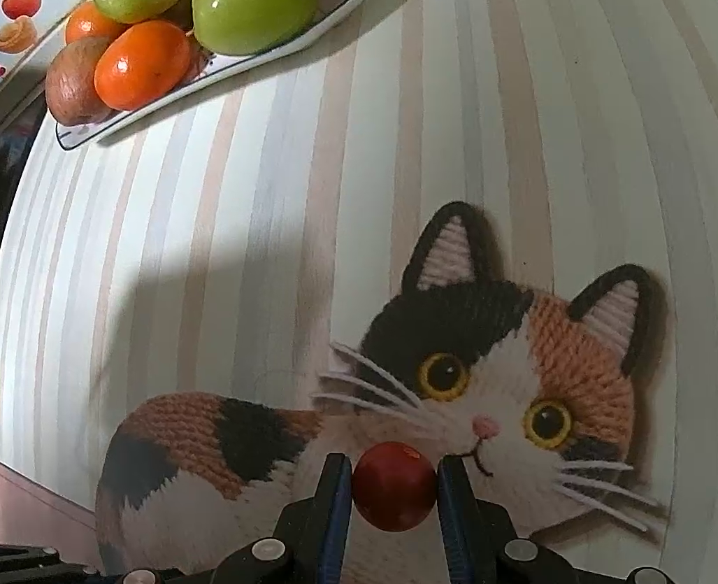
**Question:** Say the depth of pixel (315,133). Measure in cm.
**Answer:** 19.0

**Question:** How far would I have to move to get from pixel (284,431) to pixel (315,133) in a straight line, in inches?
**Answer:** 5.1

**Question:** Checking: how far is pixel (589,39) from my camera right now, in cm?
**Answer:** 15.4

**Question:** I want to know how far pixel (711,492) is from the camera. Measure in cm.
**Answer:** 9.7

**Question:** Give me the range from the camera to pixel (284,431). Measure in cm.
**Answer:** 15.9

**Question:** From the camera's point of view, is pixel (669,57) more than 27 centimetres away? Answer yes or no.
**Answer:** no

